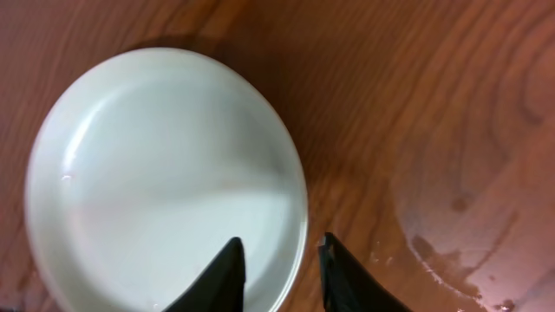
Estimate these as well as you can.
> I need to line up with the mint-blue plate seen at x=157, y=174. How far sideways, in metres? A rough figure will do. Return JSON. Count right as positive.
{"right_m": -0.08}
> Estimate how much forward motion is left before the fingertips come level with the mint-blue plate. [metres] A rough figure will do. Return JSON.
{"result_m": 0.10}
